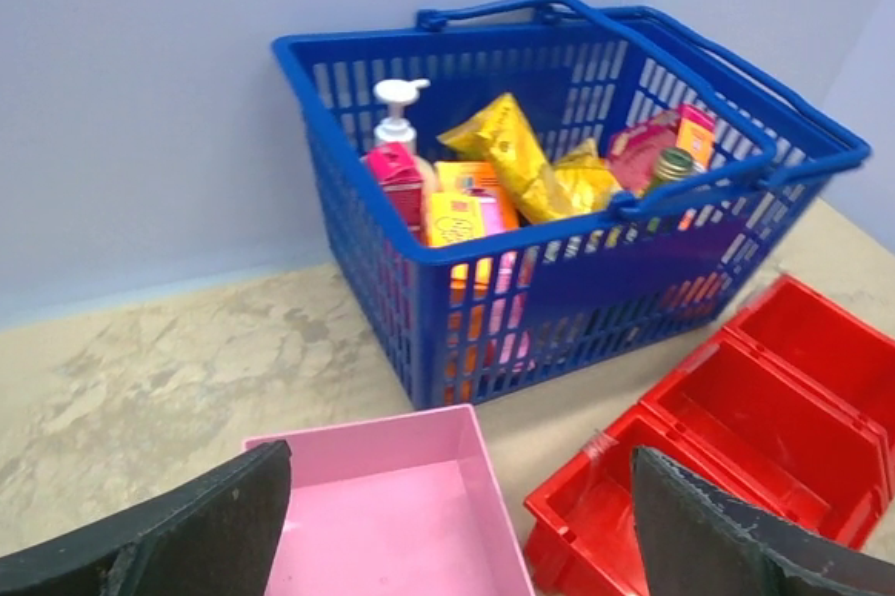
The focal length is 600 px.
1. How far is the handle near 626,206 from the end of the gripper fingers? Give it in cm.
roughly 25.3 cm
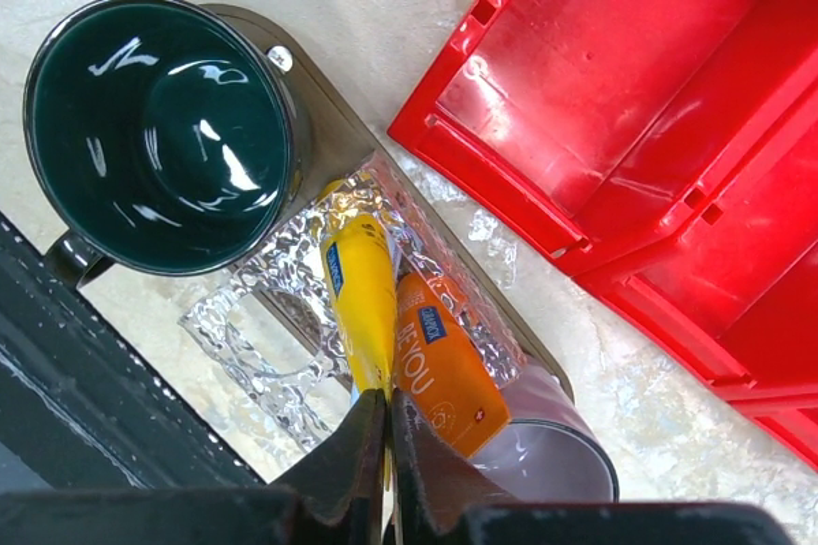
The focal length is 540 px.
2. How far is the brown tray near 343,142 from the end of the gripper fingers? Give it in cm.
roughly 15.6 cm
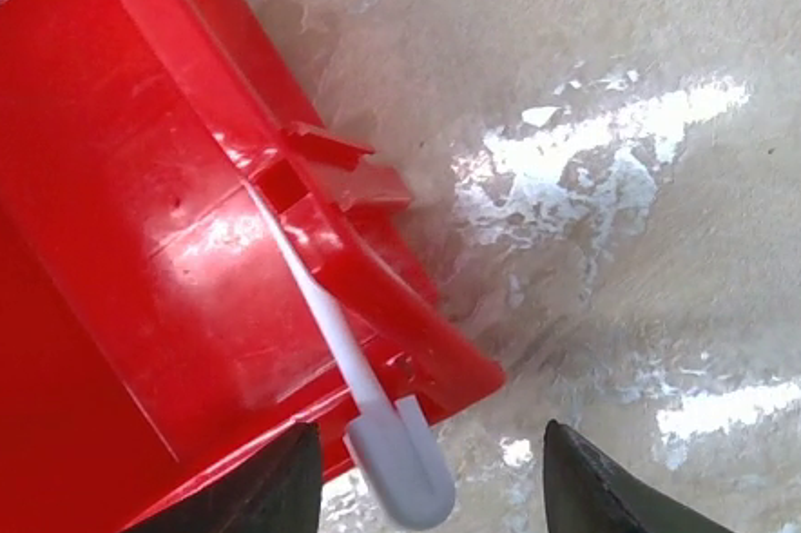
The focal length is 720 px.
3. How far is the red bin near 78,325 from the end of the gripper fingers? Give it in cm.
roughly 13.0 cm
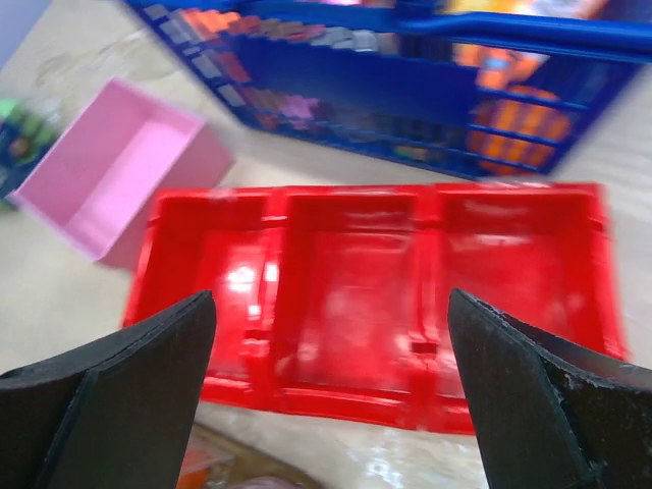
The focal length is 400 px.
4. How far is the handle near 616,41 from the end of the gripper fingers? Give it in cm.
roughly 16.8 cm
